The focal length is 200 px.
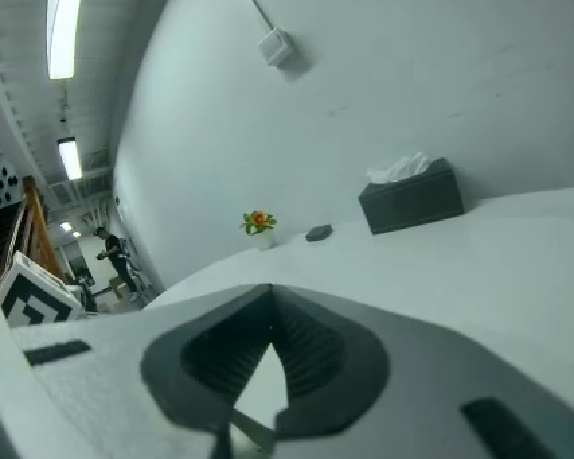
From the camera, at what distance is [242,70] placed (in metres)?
0.557

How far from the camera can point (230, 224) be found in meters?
0.961

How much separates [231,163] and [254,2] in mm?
608

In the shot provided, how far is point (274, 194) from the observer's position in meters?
0.721

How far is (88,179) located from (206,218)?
9.867ft

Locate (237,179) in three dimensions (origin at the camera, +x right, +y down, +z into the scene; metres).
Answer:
(-0.206, -0.201, 0.801)

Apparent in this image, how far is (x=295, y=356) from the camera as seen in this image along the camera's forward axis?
0.313ft

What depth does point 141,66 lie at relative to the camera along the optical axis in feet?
2.989

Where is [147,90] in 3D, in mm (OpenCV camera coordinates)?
(-940, -883, 975)

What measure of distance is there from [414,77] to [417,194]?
26.9cm

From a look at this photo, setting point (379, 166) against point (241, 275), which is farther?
point (241, 275)

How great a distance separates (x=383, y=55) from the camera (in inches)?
13.46

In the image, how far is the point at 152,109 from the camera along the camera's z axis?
3.315 ft

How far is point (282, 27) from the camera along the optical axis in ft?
1.364

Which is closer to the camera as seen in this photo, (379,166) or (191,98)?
(379,166)

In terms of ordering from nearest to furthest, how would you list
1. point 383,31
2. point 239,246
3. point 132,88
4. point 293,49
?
point 383,31 < point 293,49 < point 239,246 < point 132,88

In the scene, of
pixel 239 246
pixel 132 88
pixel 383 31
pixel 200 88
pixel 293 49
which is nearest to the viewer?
pixel 383 31

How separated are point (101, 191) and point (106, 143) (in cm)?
113.7

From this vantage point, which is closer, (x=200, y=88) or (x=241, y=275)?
(x=241, y=275)

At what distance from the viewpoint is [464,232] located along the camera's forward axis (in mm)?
287

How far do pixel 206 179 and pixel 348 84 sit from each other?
0.771 m

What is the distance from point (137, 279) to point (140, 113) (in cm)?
317.9

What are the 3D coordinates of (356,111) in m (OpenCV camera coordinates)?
(0.182, -0.292, 0.443)
